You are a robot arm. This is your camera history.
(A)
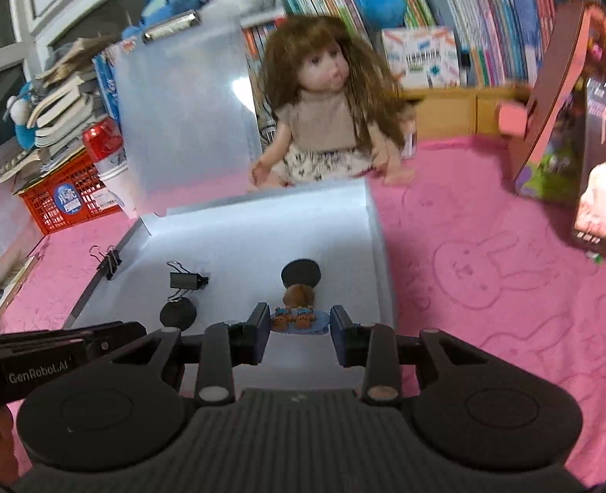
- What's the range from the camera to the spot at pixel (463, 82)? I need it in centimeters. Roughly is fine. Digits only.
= 35
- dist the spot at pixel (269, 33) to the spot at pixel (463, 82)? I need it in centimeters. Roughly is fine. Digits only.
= 31
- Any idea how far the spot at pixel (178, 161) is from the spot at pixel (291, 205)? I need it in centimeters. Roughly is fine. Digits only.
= 21
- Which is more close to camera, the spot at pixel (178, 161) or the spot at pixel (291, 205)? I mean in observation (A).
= spot at pixel (291, 205)
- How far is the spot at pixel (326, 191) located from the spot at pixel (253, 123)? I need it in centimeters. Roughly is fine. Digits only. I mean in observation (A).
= 16
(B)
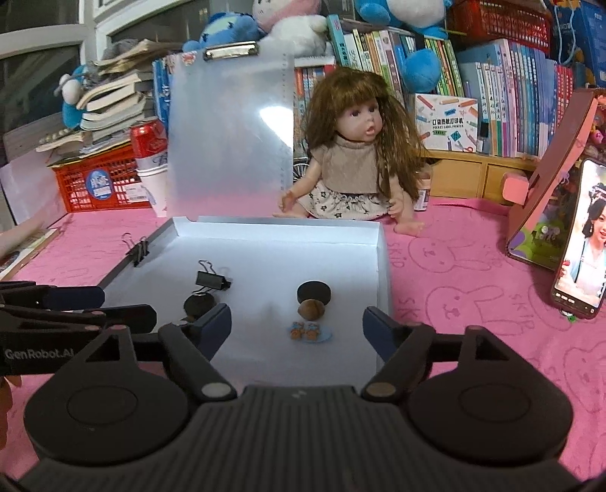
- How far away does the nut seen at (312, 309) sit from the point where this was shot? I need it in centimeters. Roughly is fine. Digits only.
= 24
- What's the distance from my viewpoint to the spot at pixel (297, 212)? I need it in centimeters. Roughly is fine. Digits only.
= 42
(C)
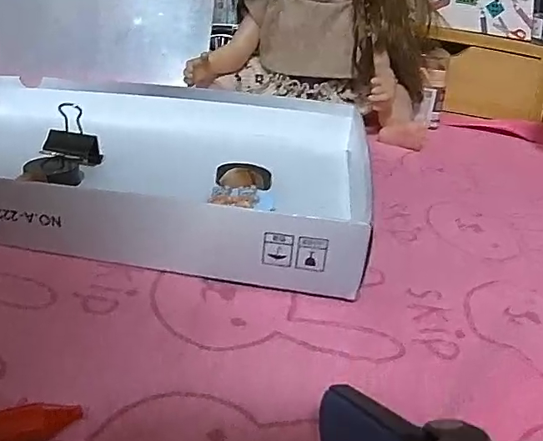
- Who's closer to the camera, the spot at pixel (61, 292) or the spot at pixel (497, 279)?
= spot at pixel (61, 292)
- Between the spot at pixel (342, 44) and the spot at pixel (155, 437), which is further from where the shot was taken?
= spot at pixel (342, 44)
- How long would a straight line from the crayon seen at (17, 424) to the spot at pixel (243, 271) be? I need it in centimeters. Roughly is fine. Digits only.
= 12
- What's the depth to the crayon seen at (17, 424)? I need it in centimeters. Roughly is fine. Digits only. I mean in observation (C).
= 16
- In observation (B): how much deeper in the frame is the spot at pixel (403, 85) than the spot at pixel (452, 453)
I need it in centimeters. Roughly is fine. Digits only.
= 38
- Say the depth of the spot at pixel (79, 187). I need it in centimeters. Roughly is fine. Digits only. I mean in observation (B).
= 56
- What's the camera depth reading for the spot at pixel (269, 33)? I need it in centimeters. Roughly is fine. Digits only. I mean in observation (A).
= 35
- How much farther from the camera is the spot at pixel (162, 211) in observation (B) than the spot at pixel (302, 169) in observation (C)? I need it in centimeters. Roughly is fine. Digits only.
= 7
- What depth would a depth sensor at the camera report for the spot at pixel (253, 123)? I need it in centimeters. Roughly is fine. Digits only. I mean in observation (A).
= 37
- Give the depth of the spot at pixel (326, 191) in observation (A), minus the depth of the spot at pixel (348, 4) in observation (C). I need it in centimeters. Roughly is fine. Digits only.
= -21
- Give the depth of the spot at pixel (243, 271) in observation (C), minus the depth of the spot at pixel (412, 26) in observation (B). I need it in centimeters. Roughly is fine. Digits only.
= -12
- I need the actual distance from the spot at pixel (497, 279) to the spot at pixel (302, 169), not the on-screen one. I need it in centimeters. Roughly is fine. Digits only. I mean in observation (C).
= 16
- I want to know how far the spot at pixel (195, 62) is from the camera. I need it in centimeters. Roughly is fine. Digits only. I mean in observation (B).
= 41
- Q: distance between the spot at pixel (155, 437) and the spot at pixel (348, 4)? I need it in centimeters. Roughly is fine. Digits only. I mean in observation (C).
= 43
